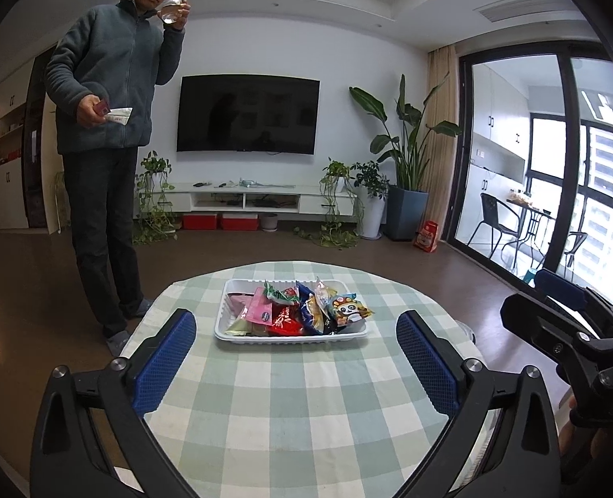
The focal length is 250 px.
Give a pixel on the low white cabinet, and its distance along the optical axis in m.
(247, 202), 2.25m
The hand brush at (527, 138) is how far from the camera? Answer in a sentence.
I can't see the hand brush here.
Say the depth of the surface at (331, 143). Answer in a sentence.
From the viewpoint of this photo, the surface at (331, 143) is 2.33m away.
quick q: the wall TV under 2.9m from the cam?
yes
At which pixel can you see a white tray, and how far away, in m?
(239, 337), 0.40m
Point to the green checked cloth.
(287, 416)
